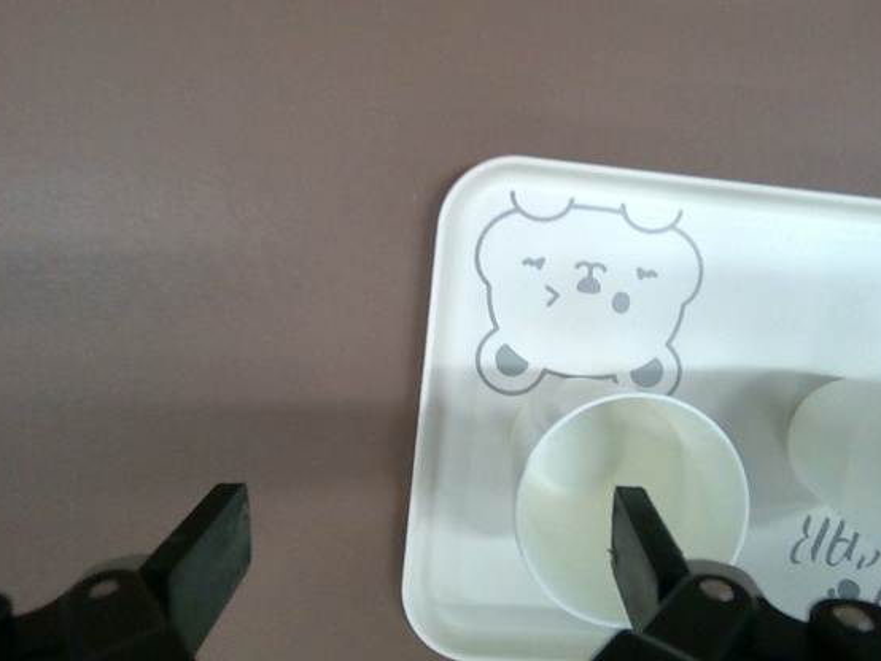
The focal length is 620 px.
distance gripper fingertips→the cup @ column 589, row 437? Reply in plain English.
129 mm.
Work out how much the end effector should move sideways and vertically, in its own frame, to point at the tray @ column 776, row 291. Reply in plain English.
You'd move 151 mm right and 49 mm up.
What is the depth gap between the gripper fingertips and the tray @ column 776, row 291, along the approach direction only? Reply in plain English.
The tray: 122 mm.
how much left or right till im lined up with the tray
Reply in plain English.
Close to 151 mm right.
